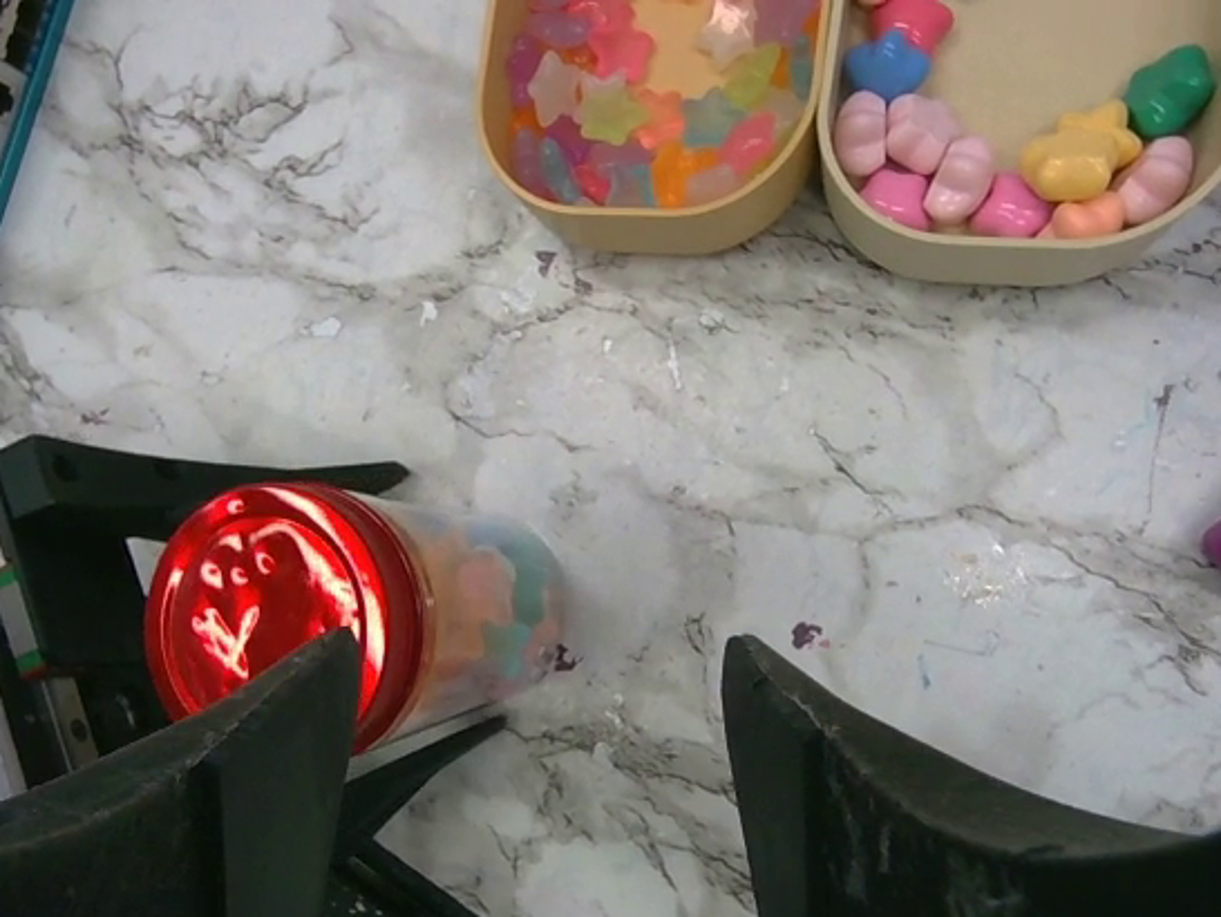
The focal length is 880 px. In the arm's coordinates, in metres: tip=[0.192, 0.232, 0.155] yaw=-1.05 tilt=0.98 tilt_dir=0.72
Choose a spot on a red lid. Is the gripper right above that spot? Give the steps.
Red lid: at (273, 569)
Going straight down, the gripper lands at: (681, 637)
Error right in the picture ≈ -0.065 m
Error up in the picture ≈ 0.018 m
Picture right, in the arm's axes = (cos(yaw), sin(yaw)) = (cos(-1.05), sin(-1.05)) = (0.498, -0.867)
Picture up, in the arm's axes = (-sin(yaw), cos(yaw)) = (0.867, 0.498)
Move = error right × picture right + error up × picture up = -0.065 × (0.498, -0.867) + 0.018 × (0.867, 0.498) = (-0.017, 0.065) m
Target = tip + move = (0.192, 0.232) + (-0.017, 0.065) = (0.175, 0.297) m
Length of the move = √((-0.017)² + 0.065²) = 0.067 m
Lined up (within 0.02 m)? 0.067 ≥ 0.02, so no
